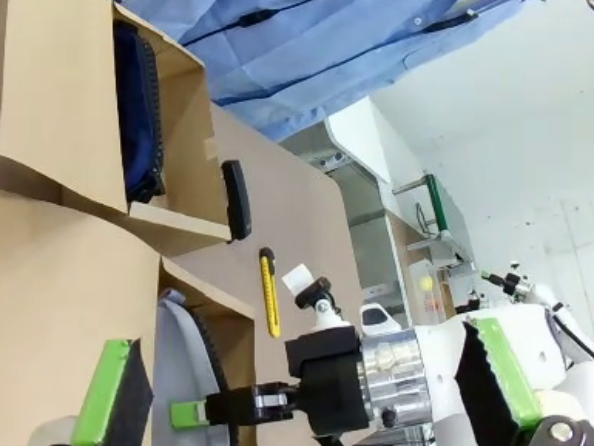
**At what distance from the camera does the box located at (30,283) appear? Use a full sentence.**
The distance between the lens and the box located at (30,283) is 14.6 inches.

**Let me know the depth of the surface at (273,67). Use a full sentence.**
The surface at (273,67) appears at a camera distance of 33.0 inches.

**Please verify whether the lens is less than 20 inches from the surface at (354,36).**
no

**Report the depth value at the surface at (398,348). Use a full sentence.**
The surface at (398,348) lies at roughly 18.2 inches from the camera.

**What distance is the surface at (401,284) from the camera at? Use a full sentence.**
The photo places the surface at (401,284) at a depth of 79.7 inches.

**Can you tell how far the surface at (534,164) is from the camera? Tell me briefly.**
The camera depth at the surface at (534,164) is 129.3 inches.

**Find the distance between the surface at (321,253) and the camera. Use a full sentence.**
Relative to the camera, the surface at (321,253) sits at a depth of 44.6 inches.

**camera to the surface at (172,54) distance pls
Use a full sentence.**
From the lens, the surface at (172,54) is about 26.0 inches away.

